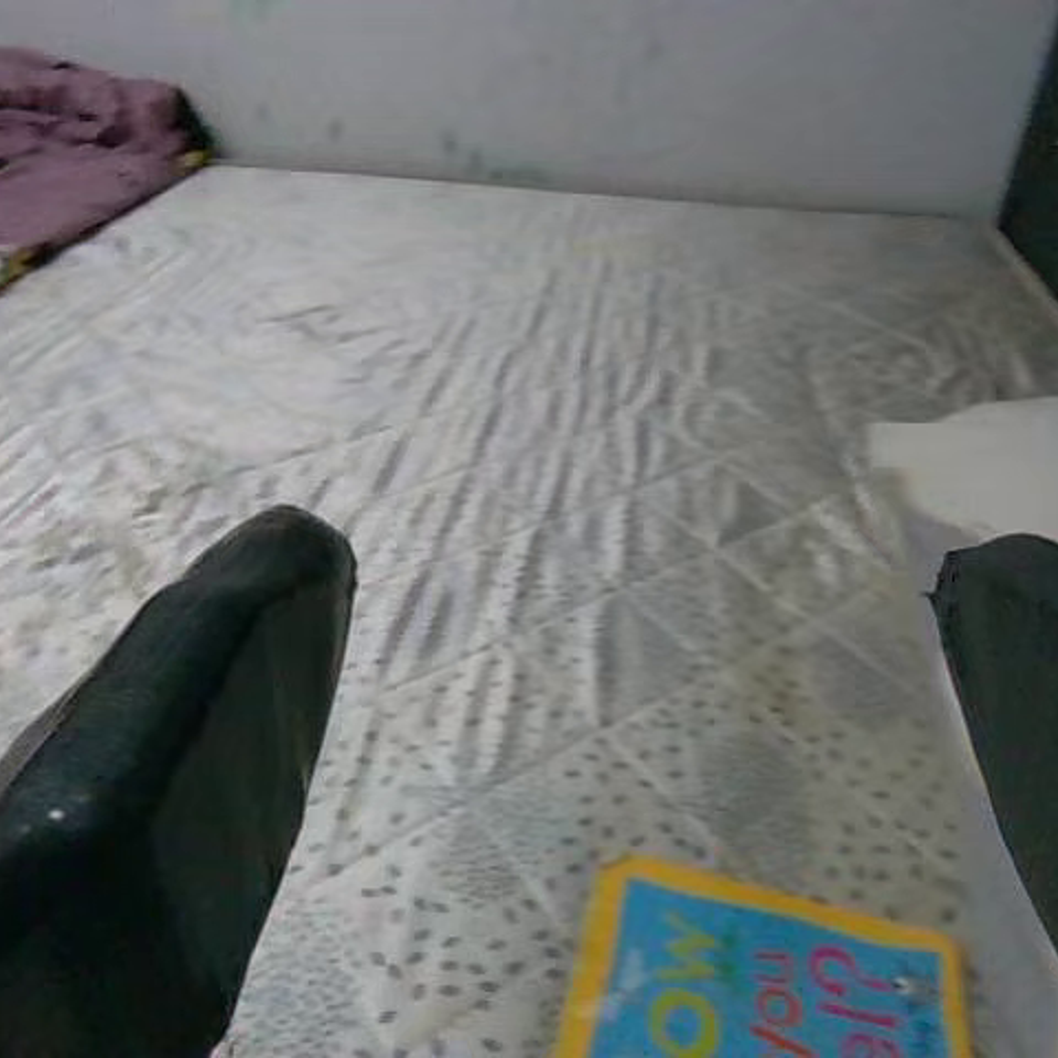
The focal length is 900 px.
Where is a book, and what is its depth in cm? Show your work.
Pixel: (702, 964)
Opposite edges: (580, 957), (959, 957)
Size in pixels = 959 - 580 = 379 px
Actual size ≈ 19.7 cm
Depth = focal length × actual size / size in pixels = 900 × 19.7 / 379 = 46.8 cm
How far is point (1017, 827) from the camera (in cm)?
8.8
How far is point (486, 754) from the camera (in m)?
0.554
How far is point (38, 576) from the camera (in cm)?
67.1
